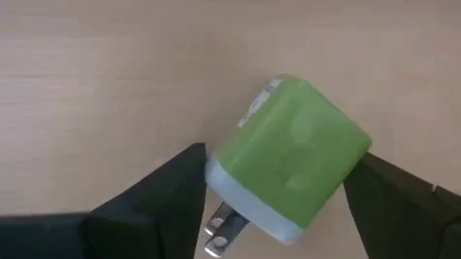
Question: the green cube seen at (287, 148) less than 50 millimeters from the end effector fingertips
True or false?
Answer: True.

